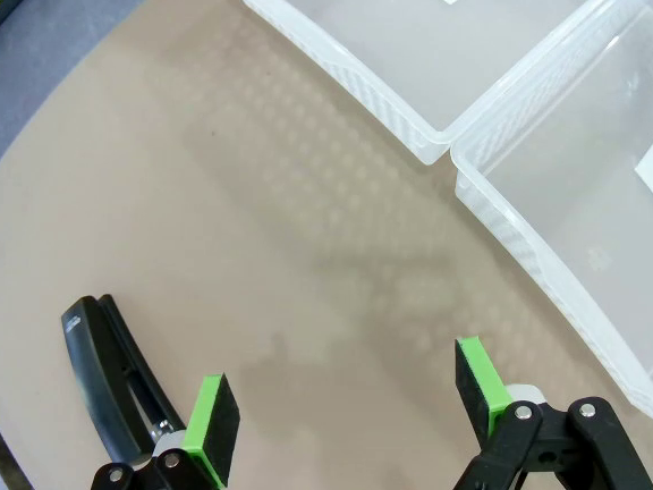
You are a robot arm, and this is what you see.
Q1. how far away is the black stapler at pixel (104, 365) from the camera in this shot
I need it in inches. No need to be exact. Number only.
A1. 9

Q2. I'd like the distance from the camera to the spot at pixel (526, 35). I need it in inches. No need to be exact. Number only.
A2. 10

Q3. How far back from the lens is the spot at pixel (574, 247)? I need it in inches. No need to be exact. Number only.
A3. 9

